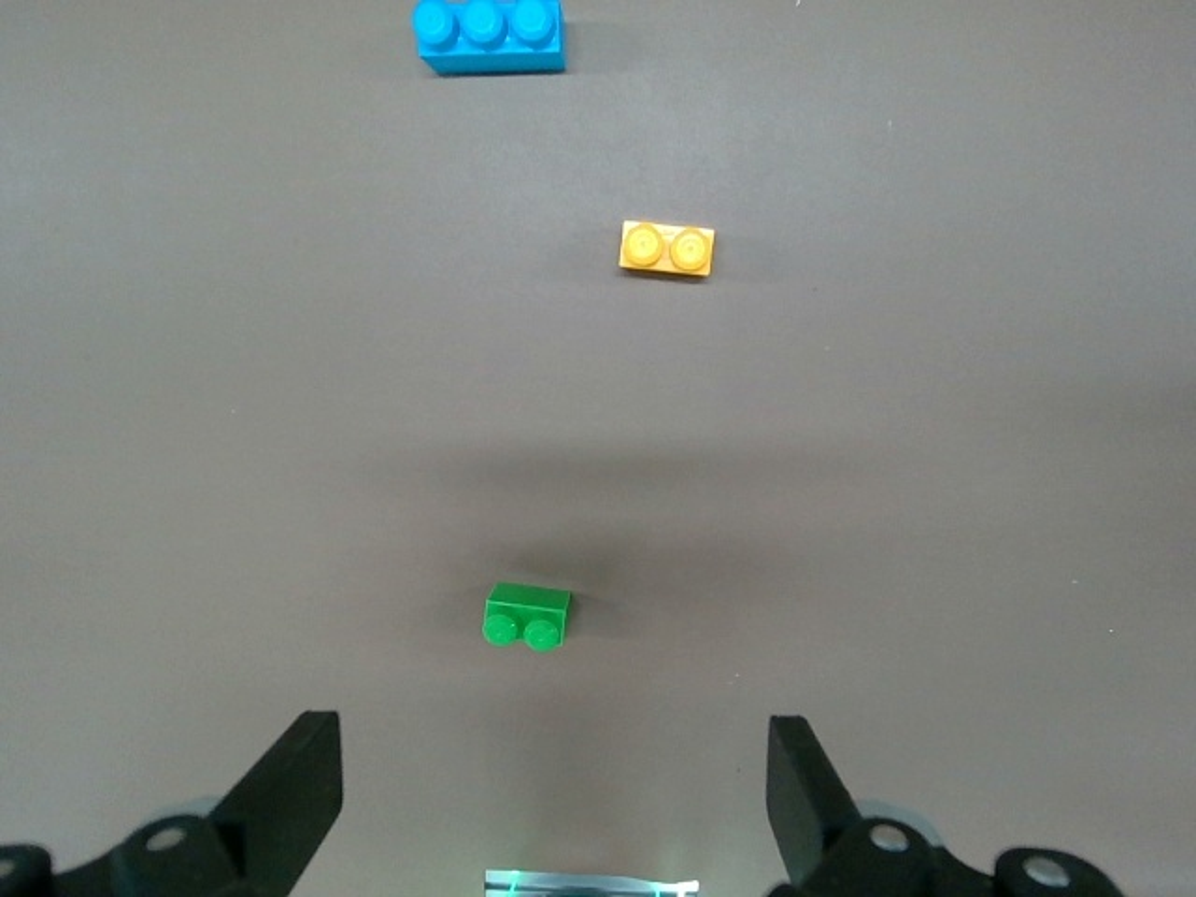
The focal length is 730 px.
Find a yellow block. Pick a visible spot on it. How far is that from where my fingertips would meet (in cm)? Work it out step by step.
Where the fingertips would meet: at (558, 730), depth ≈ 16.4 cm
Yellow block: at (654, 247), depth ≈ 49.7 cm
Forward = object depth - fingertip depth = 49.7 - 16.4 = 33.3 cm
Right of the fingertips ≈ 4.5 cm
Down from the fingertips ≈ -20.6 cm
Total distance = √(forward² + right² + down²) = √(33.3² + 4.5² + (-20.6)²) = 39.4 cm
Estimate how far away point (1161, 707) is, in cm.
59.5
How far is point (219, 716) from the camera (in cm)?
64.5
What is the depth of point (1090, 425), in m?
0.544
